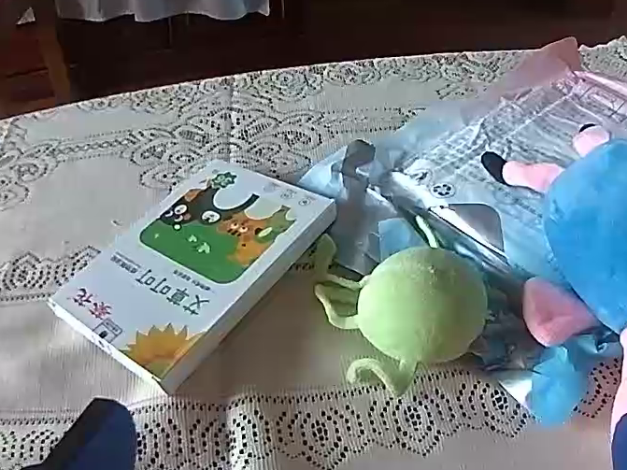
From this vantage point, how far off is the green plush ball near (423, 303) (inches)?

11.3 in

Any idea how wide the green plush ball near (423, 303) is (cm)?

6.7 cm

